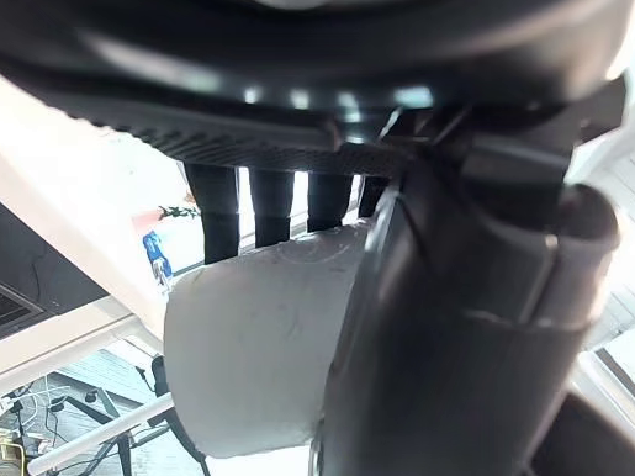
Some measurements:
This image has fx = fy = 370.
Q1. Do you think the spot at (x=232, y=170) or the spot at (x=334, y=90) is closer to the camera?
a. the spot at (x=232, y=170) b. the spot at (x=334, y=90)
A1. b.

Q2. How far away does the spot at (x=265, y=137) sit from the point where this was shot?
a. 10.8 cm b. 6.4 cm
A2. b.

Q3. Work out how far the spot at (x=65, y=290) is from the camera's viewpoint.
a. 122.0 cm b. 62.6 cm c. 16.5 cm d. 32.1 cm
A3. b.

